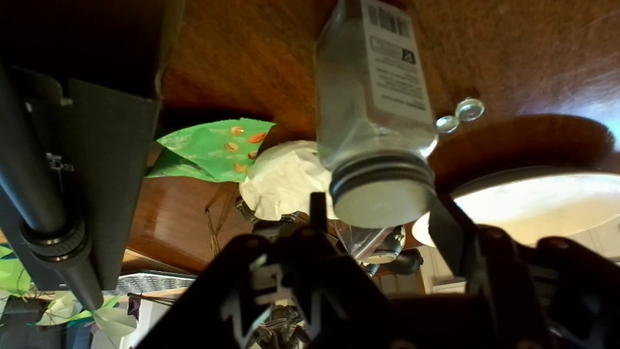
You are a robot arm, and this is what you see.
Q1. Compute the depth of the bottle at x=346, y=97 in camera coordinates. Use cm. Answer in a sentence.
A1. The bottle at x=346, y=97 appears at a camera distance of 15 cm.

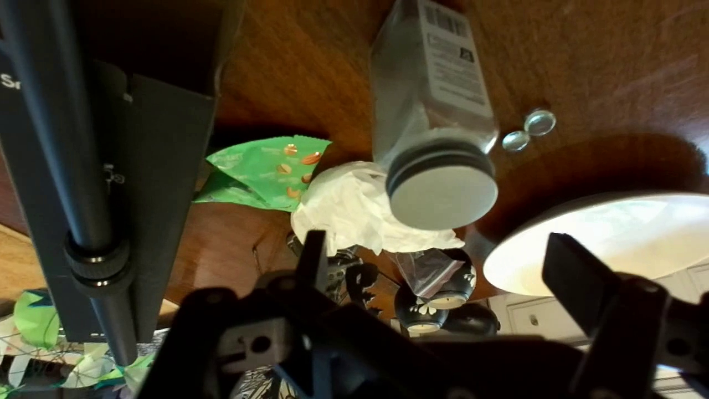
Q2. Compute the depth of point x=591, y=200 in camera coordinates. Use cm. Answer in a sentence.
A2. Point x=591, y=200 appears at a camera distance of 33 cm.

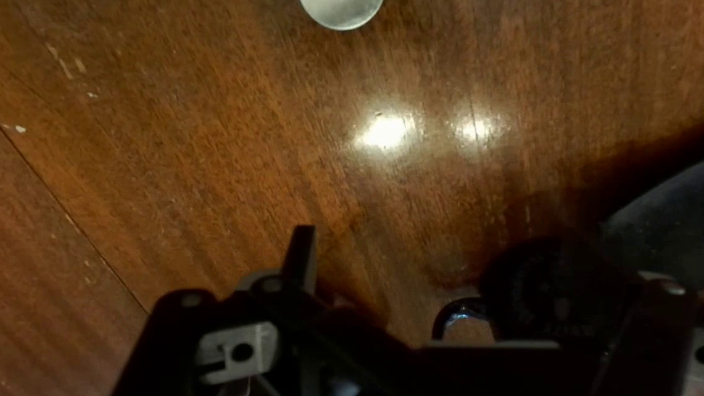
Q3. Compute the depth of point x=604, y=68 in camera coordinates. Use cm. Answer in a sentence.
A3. Point x=604, y=68 appears at a camera distance of 24 cm.

